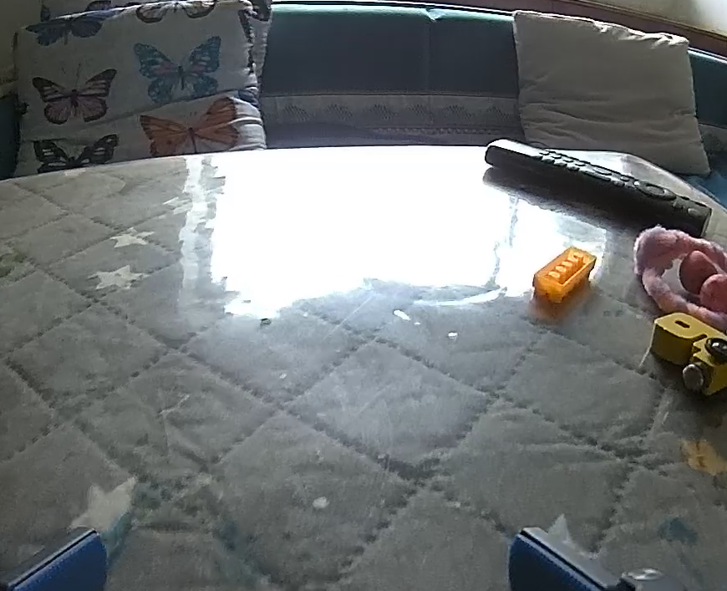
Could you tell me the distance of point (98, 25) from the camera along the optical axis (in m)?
1.297

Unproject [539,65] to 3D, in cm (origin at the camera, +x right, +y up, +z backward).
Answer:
(50.9, 66.9, -166.1)

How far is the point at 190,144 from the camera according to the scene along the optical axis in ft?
4.433

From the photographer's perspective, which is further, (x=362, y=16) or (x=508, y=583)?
(x=362, y=16)

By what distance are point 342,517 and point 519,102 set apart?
5.689 ft

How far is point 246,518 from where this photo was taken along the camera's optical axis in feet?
0.538

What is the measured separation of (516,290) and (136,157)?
123.4 centimetres

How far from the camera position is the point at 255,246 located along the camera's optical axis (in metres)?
0.314

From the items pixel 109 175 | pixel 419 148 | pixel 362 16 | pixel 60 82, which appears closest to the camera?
pixel 109 175

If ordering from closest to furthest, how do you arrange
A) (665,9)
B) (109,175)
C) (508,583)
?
(508,583)
(109,175)
(665,9)

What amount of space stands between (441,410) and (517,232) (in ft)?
0.546

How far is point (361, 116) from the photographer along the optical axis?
1.682 meters

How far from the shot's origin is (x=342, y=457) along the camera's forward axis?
0.617 ft

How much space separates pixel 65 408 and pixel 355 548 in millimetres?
116

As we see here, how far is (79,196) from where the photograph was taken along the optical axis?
37.9 centimetres

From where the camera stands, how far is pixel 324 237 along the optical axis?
0.327m

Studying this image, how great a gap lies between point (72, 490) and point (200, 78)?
4.470ft

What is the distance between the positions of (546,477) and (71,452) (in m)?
0.153

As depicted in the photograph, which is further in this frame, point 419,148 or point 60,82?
point 60,82

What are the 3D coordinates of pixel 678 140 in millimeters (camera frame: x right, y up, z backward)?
(937, 488, -1655)

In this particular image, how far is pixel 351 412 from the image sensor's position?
0.207 m

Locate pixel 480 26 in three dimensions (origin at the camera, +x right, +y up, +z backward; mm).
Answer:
(343, 775, -1648)

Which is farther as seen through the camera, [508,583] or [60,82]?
[60,82]
